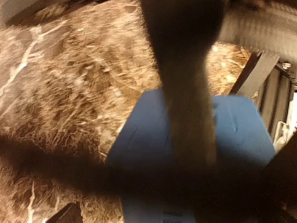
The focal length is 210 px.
> how far do I still have to push forward to be even with the cube at (234,135)
[millimetres]
11 mm
> Is the gripper to the left of the cube at (234,135) in the image? (Y/N)
Y
> What vertical correction in the tool frame aligns the tool tip with the cube at (234,135), in millimetres?
41 mm up
